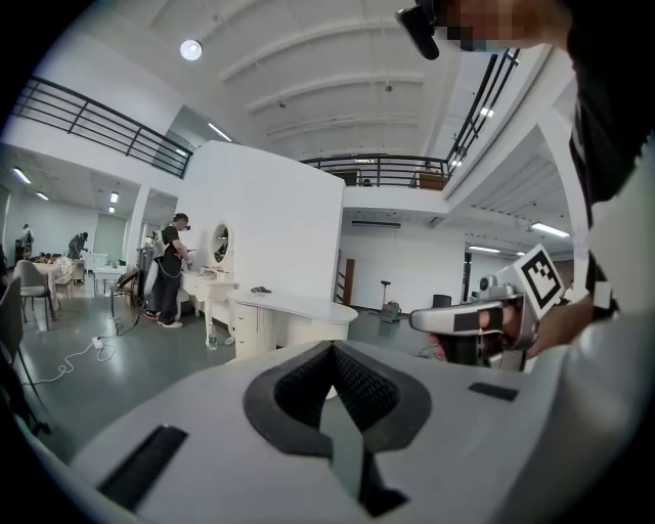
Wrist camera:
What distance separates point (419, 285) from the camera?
~376.3cm
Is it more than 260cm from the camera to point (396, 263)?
yes
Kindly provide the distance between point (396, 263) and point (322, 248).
~302.6cm
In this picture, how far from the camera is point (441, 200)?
~254.5cm
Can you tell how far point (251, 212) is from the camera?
~192.4cm
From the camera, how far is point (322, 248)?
~160.0cm
